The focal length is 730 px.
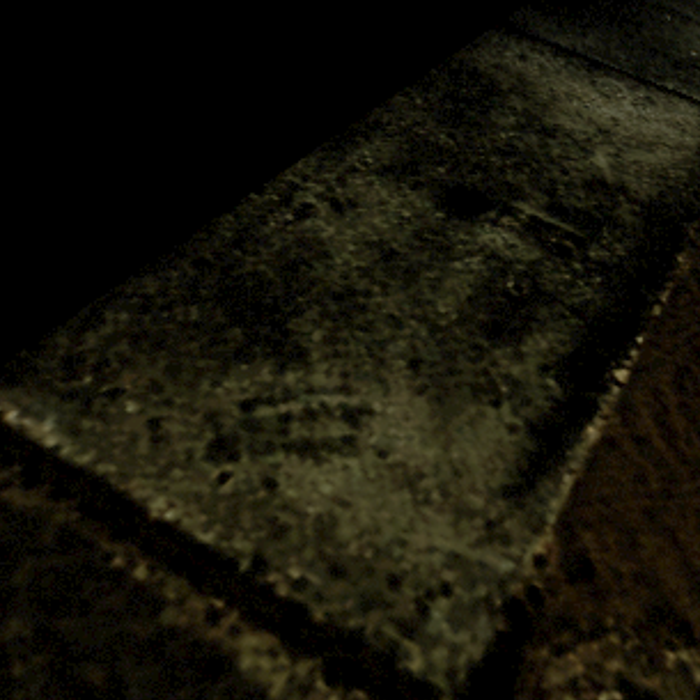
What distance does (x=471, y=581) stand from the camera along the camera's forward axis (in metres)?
2.08

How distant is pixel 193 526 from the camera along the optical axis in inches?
82.8

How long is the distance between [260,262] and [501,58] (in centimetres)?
268

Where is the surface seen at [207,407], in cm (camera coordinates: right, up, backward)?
(-47, -20, -243)

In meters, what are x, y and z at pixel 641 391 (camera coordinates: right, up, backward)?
(1.11, -0.16, -2.75)

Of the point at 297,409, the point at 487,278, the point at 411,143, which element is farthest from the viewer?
the point at 411,143

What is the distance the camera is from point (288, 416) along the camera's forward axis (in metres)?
2.44

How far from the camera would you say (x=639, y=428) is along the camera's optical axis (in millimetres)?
2612

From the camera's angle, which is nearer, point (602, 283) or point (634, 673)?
point (634, 673)

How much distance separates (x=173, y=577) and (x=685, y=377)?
2064mm

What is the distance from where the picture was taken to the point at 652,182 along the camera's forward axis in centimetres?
393

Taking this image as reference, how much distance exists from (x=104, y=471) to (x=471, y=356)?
136 cm

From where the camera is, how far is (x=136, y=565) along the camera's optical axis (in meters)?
2.00

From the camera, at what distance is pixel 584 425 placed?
2585mm

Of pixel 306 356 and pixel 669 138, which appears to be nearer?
pixel 306 356

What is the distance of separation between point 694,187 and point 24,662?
12.5 feet

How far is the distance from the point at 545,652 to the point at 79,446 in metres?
1.49

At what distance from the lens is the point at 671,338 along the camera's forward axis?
3.01 m

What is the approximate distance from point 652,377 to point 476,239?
100 centimetres

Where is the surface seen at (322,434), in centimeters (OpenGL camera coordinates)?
(-9, -29, -240)

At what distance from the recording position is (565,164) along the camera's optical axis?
3.93 meters

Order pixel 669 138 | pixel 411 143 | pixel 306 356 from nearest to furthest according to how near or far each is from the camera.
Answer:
pixel 306 356, pixel 411 143, pixel 669 138
